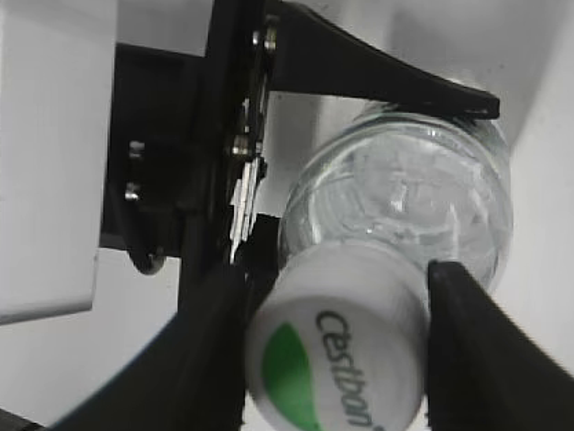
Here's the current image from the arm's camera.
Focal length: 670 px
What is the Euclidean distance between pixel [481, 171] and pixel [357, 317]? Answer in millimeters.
About 75 millimeters.
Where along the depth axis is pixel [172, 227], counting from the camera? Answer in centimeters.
About 20.4 centimeters.
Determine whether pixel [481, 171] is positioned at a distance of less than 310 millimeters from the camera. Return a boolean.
True
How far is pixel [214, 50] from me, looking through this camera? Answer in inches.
About 7.7 inches.
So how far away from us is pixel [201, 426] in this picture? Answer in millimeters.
About 85 millimeters.
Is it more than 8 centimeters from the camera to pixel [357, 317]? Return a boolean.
True
